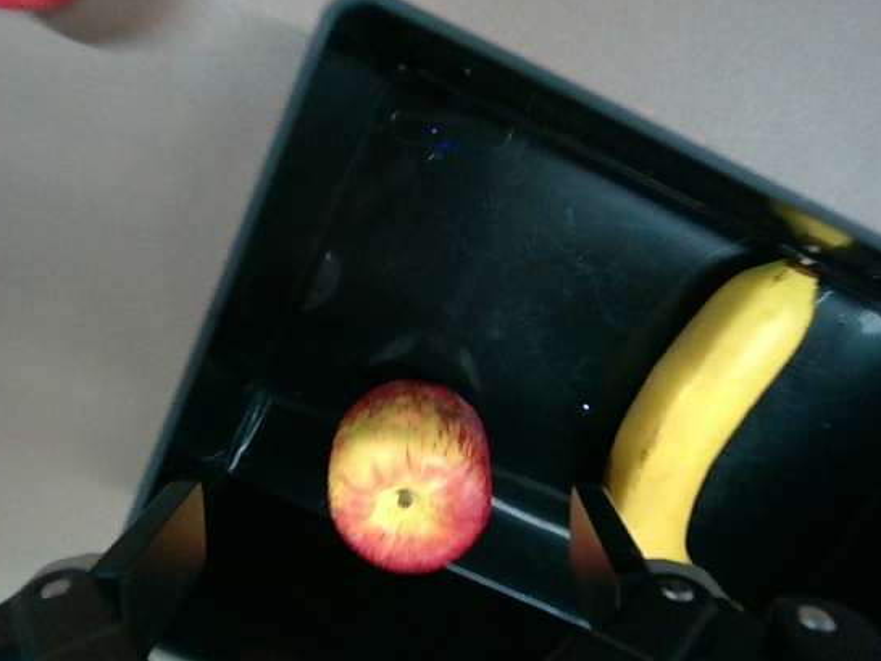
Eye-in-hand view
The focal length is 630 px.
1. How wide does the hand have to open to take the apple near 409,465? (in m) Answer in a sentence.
A gripper closing on the apple near 409,465 needs an opening of about 0.066m.
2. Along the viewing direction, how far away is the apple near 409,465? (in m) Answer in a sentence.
Along the camera's viewing axis, the apple near 409,465 is 0.243m out.
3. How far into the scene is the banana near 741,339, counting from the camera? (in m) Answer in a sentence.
From the lens, the banana near 741,339 is about 0.253m away.
